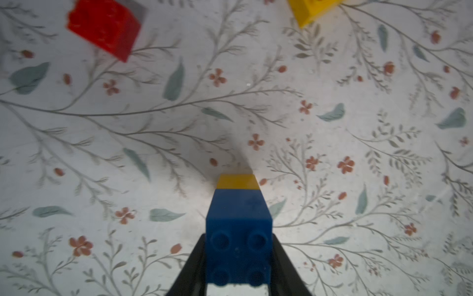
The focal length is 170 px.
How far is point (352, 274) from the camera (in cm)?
17.7
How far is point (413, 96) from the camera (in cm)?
16.2
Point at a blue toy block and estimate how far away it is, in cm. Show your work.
Location: (239, 227)
Opposite edges: (205, 237), (272, 237)
Apparent size = 272 - 205 = 67 px
True size ≈ 3.1 cm
Distance from the camera = focal length * true size / apparent size = 170 * 3.1 / 67 = 7.9 cm
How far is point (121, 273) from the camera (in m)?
0.153
